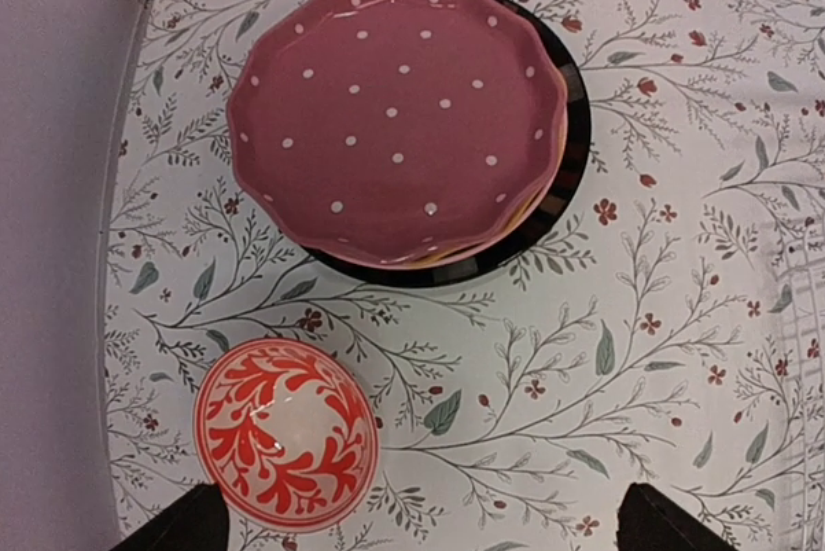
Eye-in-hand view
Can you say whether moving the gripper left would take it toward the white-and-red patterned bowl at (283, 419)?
yes
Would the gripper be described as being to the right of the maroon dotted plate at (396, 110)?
yes
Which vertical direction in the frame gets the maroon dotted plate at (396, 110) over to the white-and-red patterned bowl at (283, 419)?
down
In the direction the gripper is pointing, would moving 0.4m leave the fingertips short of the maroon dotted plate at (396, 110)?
no
